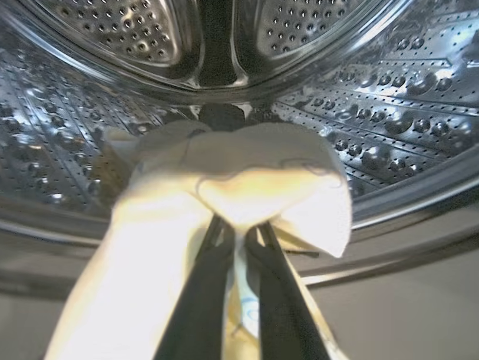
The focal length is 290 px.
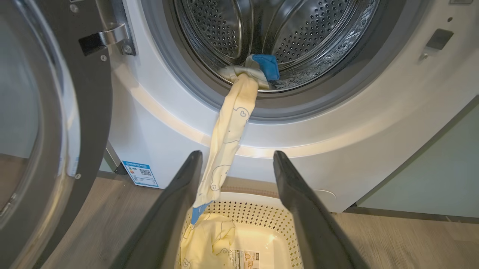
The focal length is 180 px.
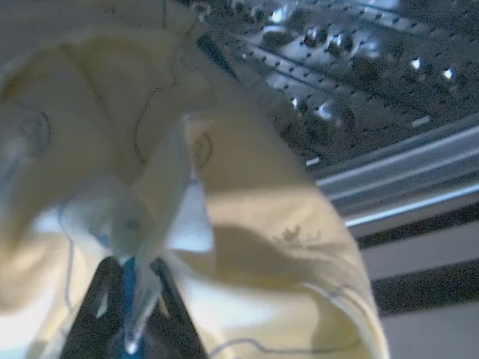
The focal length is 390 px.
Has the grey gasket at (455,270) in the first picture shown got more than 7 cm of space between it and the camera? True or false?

true

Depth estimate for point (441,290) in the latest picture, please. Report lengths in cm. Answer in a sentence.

Point (441,290) in the latest picture appears at a camera distance of 12.3 cm.

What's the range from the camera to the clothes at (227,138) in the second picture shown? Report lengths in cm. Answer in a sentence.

By my estimate, the clothes at (227,138) in the second picture shown is 31.9 cm from the camera.

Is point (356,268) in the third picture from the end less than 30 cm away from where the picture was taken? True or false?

true

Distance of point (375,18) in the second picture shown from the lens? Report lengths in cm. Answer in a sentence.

Point (375,18) in the second picture shown is at a depth of 23.0 cm.

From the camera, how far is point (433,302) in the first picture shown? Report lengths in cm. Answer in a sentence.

By my estimate, point (433,302) in the first picture shown is 12.6 cm from the camera.

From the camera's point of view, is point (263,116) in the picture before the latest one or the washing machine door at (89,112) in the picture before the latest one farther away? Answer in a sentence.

For the washing machine door at (89,112) in the picture before the latest one versus point (263,116) in the picture before the latest one, the deeper object is point (263,116) in the picture before the latest one.

